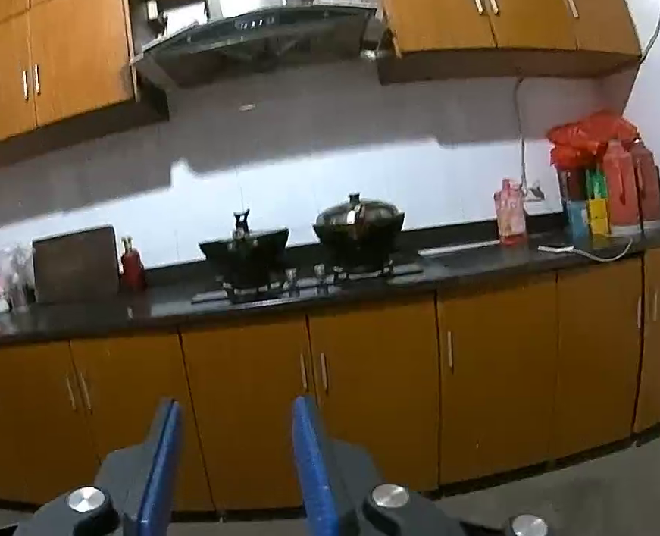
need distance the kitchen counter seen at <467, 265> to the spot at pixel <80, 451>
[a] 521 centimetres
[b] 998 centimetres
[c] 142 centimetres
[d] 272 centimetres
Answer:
[c] 142 centimetres
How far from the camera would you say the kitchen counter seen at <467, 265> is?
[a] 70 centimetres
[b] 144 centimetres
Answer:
[b] 144 centimetres
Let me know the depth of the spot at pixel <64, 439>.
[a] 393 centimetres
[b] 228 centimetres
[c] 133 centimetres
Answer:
[c] 133 centimetres
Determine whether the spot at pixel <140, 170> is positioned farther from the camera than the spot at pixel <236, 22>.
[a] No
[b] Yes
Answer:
[b] Yes
